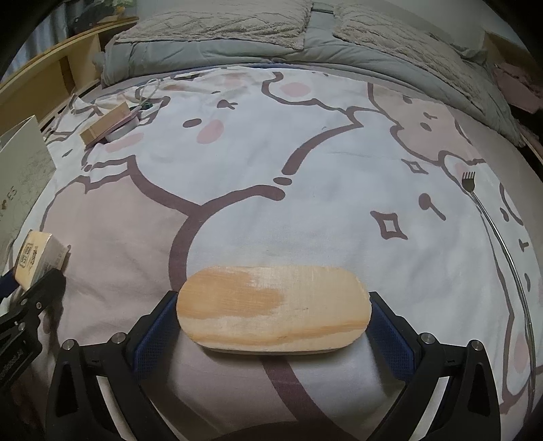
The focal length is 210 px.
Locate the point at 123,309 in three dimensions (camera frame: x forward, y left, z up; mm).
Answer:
(93, 87, -44)

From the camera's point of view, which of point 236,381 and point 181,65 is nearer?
point 236,381

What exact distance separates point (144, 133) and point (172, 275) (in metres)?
0.214

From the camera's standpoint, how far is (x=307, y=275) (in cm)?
9.1

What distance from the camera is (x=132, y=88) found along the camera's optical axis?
0.900 ft

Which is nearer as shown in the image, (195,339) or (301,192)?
(195,339)

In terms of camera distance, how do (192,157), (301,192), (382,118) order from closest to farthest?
(301,192) < (192,157) < (382,118)

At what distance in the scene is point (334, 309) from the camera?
0.081 m

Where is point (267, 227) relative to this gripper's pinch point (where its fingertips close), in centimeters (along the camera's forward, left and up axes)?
(0.1, 0.5, 4.0)

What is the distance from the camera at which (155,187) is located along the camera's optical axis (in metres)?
0.149

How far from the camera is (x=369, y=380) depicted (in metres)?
0.079

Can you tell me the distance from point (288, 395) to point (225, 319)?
1.95 inches

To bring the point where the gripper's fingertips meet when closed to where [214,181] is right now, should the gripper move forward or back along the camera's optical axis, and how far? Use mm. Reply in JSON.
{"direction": "forward", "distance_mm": 24}

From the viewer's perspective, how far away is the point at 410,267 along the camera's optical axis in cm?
11.6

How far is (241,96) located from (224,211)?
21.2 centimetres

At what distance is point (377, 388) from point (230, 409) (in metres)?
0.074

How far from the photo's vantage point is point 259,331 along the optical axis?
7.6cm

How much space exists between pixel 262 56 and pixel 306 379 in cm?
71.7

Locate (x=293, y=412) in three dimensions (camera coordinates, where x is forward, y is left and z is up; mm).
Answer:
(72, -9, -84)

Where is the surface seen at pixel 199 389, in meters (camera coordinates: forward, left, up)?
(0.076, 0.036, -0.075)

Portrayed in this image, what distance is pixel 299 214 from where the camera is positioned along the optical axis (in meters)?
0.137

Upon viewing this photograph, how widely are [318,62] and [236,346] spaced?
72.7 centimetres

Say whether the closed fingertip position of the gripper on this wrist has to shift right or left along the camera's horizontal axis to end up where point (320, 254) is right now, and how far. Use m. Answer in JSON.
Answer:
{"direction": "right", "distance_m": 0.027}

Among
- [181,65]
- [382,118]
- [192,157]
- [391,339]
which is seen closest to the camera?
[391,339]

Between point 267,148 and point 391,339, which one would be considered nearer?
point 391,339

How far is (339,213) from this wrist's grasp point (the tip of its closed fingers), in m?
0.067

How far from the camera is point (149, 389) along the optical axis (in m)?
0.071
